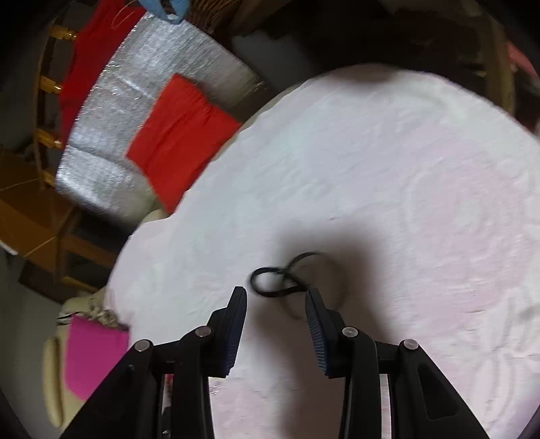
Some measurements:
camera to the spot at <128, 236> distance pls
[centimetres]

94.9

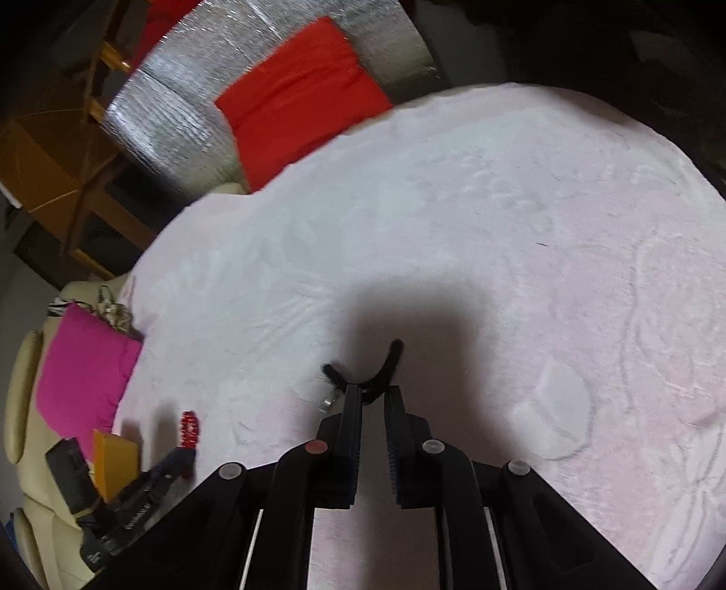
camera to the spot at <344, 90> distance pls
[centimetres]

46.7

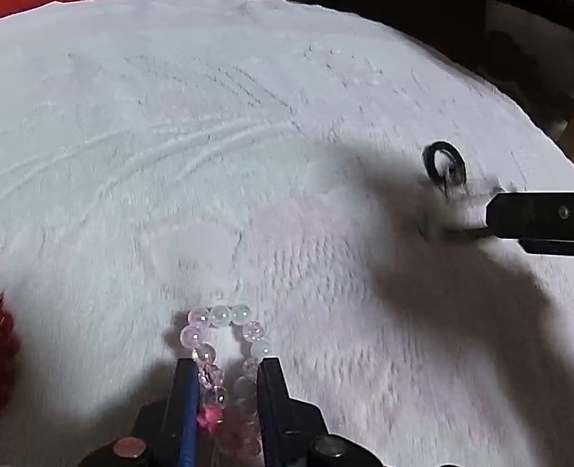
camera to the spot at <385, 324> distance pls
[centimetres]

15.8

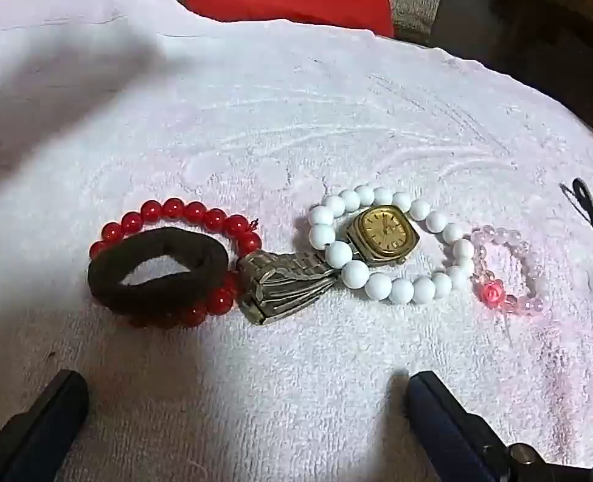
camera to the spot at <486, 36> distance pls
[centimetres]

85.0

